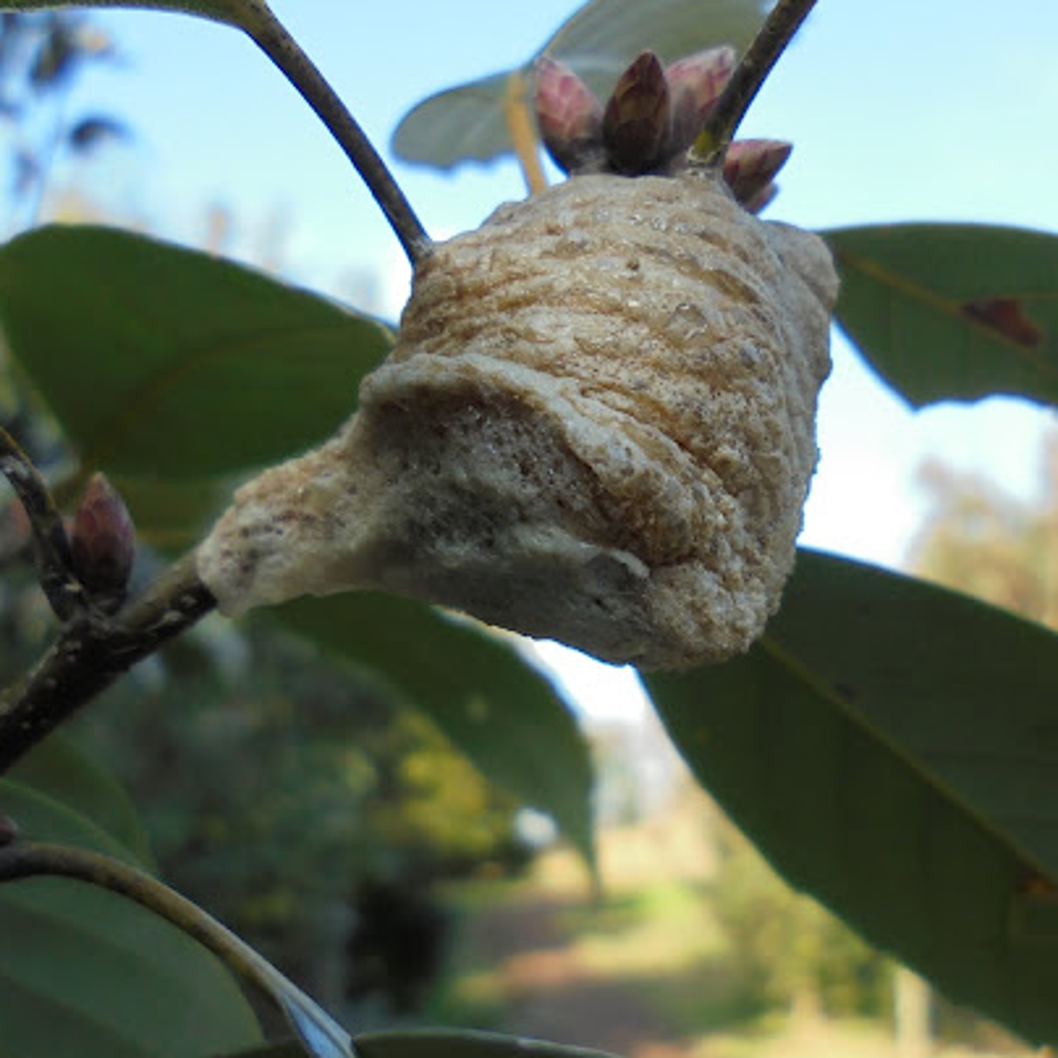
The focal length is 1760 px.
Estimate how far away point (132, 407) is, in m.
0.15
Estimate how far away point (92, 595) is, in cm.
10.0
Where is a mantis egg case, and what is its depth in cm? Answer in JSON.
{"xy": [569, 430], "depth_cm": 8.4}
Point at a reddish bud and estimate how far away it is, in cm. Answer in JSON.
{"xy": [103, 540], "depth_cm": 10.2}
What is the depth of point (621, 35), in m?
0.15
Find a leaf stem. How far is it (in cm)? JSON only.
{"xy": [781, 30], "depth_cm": 9.6}
